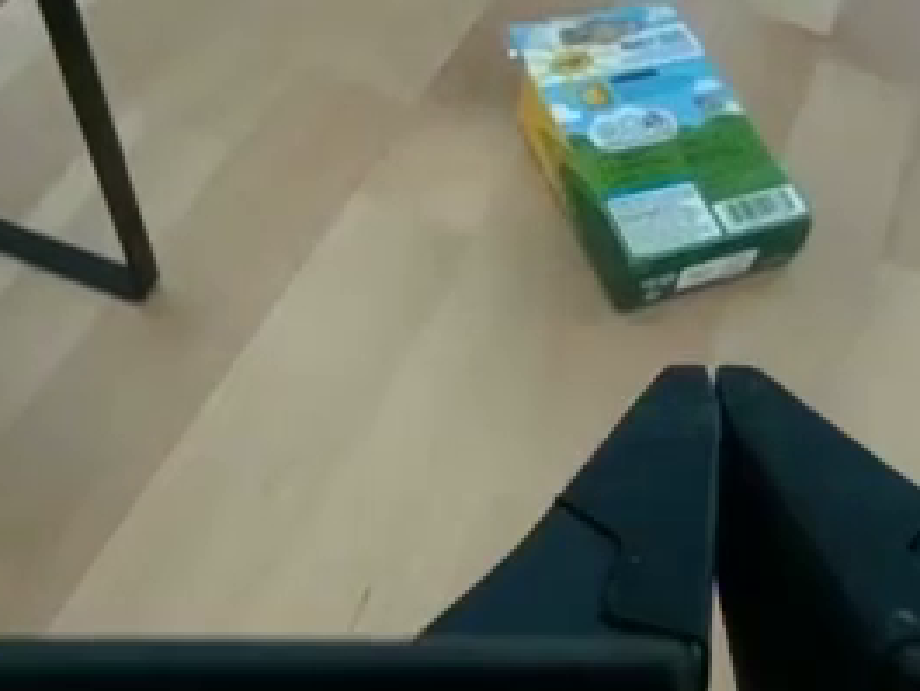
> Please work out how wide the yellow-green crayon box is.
7.5 centimeters
